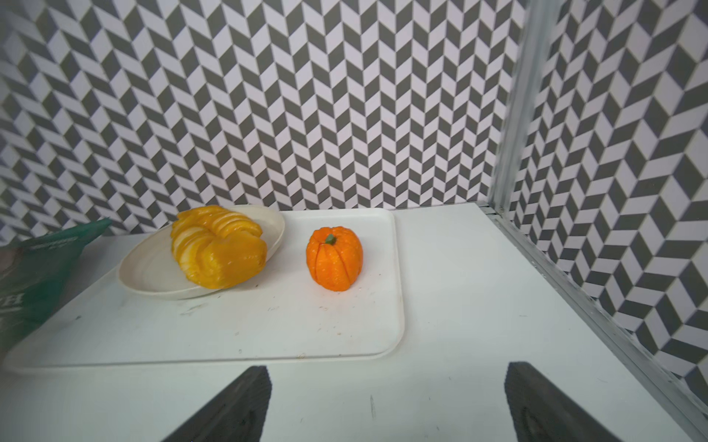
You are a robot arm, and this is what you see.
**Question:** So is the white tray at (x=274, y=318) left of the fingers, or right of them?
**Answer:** left

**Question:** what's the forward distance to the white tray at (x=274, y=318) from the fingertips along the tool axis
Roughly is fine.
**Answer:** 14 cm

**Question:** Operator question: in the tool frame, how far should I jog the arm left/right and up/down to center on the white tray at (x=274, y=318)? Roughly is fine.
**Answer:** left: 11 cm and down: 11 cm

